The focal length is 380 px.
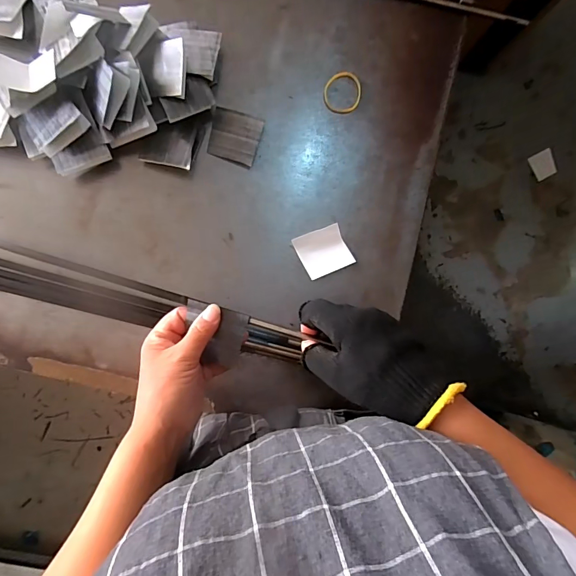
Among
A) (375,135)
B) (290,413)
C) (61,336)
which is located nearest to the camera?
(290,413)

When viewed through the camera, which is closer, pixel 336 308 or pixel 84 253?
pixel 336 308

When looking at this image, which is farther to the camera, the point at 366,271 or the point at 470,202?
the point at 470,202

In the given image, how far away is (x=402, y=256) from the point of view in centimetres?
45.6

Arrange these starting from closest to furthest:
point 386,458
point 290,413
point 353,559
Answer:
point 353,559 < point 386,458 < point 290,413

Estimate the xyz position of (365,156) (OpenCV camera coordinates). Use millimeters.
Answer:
(92, -157, 456)

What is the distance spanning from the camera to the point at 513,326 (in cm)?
141.9

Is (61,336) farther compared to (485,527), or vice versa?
(61,336)

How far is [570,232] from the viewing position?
1.511 meters

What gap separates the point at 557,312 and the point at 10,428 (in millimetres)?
1939

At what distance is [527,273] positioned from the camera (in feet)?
4.807

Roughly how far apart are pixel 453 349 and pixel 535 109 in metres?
0.997

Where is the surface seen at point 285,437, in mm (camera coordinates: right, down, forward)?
(-2, 114, 293)

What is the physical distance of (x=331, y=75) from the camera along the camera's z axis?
0.457 metres

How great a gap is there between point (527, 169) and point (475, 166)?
22.6 centimetres

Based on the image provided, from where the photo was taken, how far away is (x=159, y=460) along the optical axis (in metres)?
0.318

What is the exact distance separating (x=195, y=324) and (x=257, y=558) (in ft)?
0.666

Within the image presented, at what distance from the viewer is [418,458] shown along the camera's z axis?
0.733 ft

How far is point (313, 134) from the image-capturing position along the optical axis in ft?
1.483

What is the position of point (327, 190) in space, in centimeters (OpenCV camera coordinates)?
(4.7, -11.6, 45.2)

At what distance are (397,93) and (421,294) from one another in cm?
98.3

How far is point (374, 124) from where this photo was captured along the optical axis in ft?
1.512

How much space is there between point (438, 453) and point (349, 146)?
35.0cm
